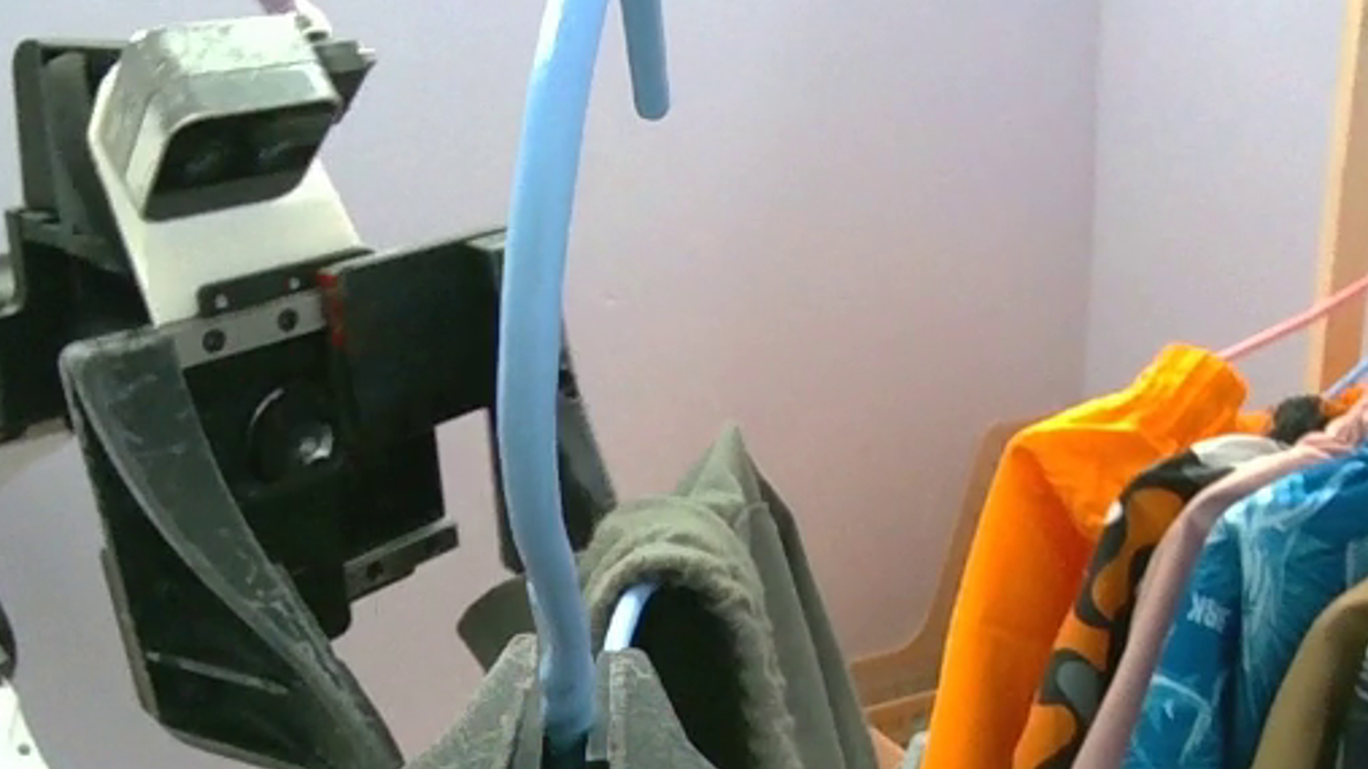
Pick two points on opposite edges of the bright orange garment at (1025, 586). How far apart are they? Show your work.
Physical size ≈ 20.7 cm
Edge pixels: (928, 736), (1181, 346)
Apparent size = √((1181 - 928)² + (736 - 346)²) = 465 px
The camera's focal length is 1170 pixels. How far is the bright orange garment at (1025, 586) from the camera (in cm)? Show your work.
Distance from the camera = focal length · physical size / apparent size = 1170 · 20.7 / 465 = 52.1 cm
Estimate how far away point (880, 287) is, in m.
0.906
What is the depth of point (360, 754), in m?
0.252
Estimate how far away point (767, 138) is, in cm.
83.8
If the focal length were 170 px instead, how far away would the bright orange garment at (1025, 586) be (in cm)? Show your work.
Distance from the camera = focal length · physical size / apparent size = 170 · 20.7 / 465 = 7.6 cm
